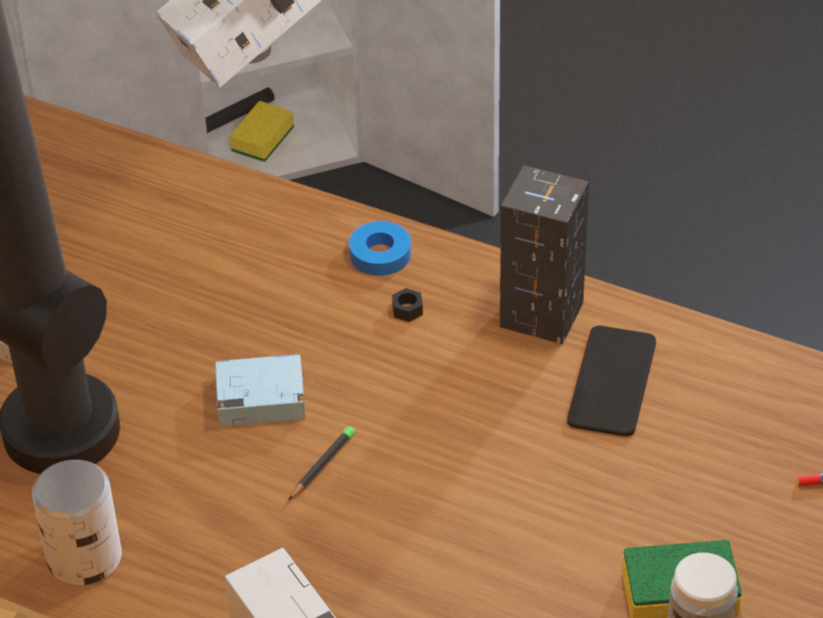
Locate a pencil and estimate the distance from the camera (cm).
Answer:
(322,461), 227.5 cm

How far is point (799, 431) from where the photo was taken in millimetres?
2303

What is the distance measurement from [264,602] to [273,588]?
0.018m

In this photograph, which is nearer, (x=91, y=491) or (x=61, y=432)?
(x=91, y=491)

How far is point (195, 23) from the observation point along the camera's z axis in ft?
7.322

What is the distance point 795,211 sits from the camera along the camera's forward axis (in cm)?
353.3

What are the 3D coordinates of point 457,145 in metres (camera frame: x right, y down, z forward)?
(0.072, -0.255, 3.479)

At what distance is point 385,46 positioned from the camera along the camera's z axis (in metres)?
3.433

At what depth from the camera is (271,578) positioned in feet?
6.869

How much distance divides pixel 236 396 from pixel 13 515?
25.9 centimetres

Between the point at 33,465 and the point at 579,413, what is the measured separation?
56.6 centimetres

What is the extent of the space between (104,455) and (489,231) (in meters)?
1.329

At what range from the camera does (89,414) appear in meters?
2.291

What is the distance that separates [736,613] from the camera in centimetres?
213.1

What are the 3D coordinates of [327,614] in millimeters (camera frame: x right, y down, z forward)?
(-78, 283, 2063)

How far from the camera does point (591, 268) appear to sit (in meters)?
3.451

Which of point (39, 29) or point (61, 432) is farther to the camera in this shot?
point (39, 29)

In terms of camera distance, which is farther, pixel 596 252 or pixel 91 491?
pixel 596 252
